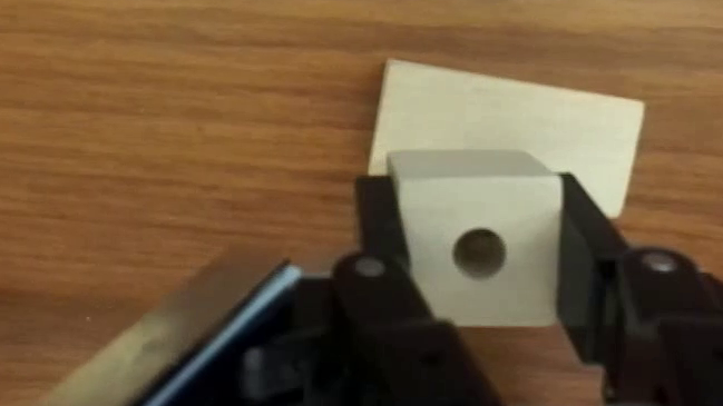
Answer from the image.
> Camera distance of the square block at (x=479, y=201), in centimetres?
The camera is 15.7 cm from the square block at (x=479, y=201).
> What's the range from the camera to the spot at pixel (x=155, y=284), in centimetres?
Roughly 21.9 cm from the viewpoint.
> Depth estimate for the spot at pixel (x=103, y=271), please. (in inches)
I'd estimate 8.6 in.
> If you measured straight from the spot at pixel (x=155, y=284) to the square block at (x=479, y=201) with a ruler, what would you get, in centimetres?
Approximately 10.2 cm.
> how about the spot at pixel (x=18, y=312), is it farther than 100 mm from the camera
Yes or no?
Yes.
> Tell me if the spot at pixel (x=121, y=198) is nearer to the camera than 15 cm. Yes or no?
No.
